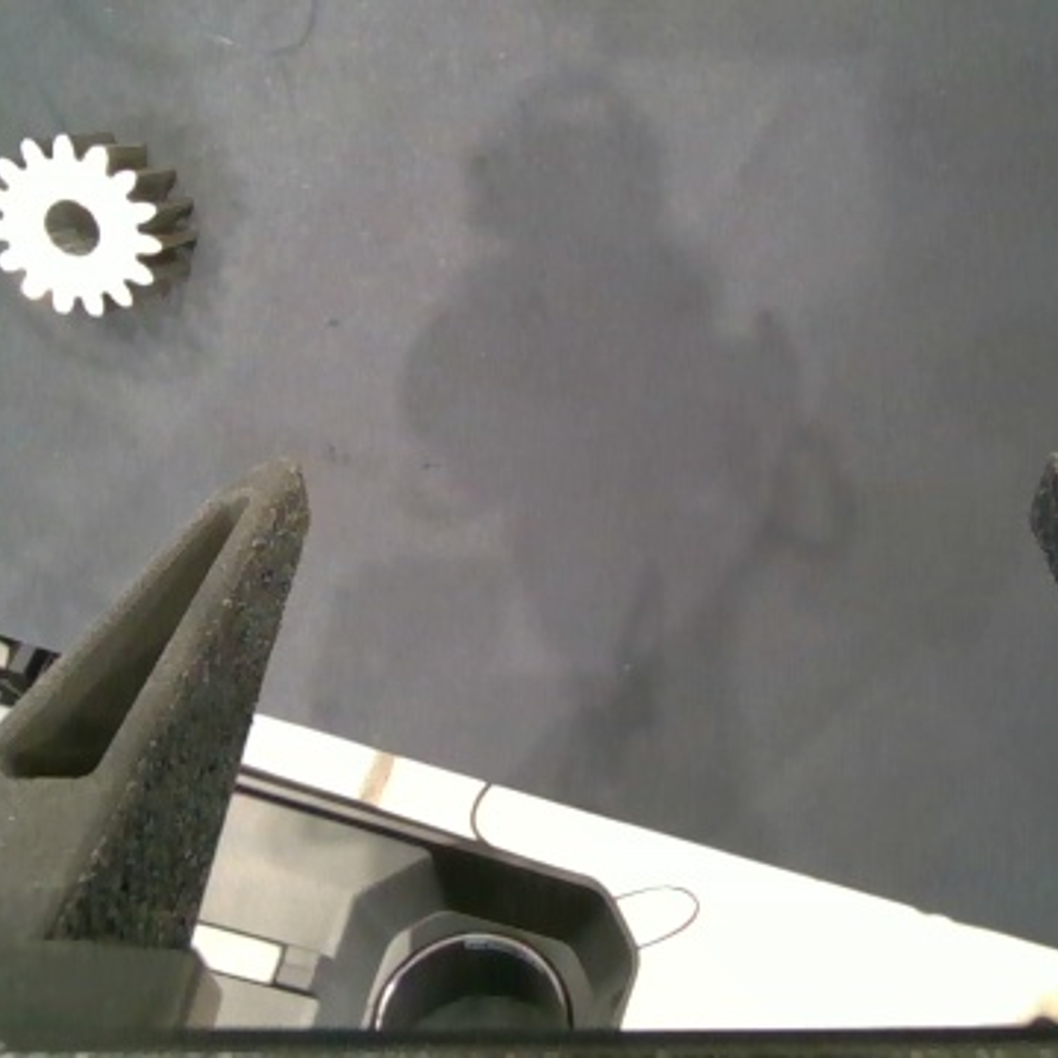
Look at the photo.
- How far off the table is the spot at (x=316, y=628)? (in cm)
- 0.0 cm
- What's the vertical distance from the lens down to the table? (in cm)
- 31.5 cm
